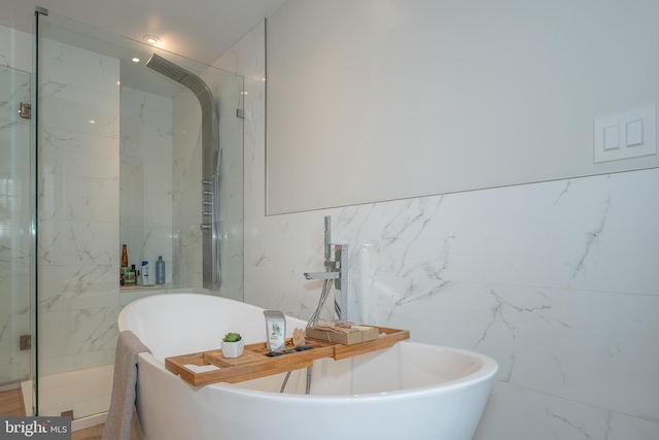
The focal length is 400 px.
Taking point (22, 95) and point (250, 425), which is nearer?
point (250, 425)

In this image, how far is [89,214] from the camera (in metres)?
2.14

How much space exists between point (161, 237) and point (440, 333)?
189cm

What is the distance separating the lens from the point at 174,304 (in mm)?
1997

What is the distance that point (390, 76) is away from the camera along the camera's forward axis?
166 centimetres

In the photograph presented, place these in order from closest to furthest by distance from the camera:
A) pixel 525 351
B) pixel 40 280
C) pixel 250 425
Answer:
pixel 250 425, pixel 525 351, pixel 40 280

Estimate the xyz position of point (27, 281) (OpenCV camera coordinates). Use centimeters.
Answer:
(-203, 42, 268)

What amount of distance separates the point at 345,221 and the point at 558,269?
91 centimetres

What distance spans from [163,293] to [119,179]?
0.71 meters

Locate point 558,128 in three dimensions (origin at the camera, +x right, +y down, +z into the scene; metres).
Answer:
(0.66, -0.26, 1.15)

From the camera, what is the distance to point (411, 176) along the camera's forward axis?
1555mm

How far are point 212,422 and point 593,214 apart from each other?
1.09 meters

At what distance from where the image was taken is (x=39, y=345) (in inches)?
75.6

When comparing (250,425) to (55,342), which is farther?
(55,342)

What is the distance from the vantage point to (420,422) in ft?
2.66

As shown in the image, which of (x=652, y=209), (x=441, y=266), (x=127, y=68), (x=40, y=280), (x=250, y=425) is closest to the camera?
(x=250, y=425)

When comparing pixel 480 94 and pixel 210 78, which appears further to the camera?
pixel 210 78

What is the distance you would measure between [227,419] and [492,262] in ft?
2.98

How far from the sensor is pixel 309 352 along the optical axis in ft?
3.84

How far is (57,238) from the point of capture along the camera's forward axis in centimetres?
200

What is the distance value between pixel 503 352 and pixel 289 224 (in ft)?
4.15

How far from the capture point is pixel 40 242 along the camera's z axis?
6.31 feet

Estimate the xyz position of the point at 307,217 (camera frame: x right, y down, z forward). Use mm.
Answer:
(-115, -11, 2062)
